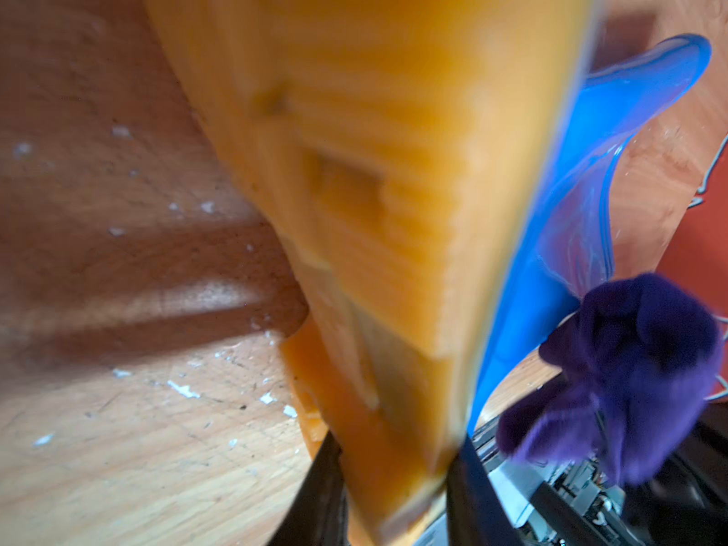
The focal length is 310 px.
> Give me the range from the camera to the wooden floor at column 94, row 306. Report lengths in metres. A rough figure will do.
0.09 m.
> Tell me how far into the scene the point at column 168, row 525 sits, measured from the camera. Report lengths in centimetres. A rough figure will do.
13 cm.
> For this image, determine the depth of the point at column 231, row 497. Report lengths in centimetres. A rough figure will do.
14 cm.
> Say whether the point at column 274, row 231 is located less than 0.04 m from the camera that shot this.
No.
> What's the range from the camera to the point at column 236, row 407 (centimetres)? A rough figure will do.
12 cm.
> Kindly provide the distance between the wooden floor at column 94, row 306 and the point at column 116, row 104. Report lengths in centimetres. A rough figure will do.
5 cm.
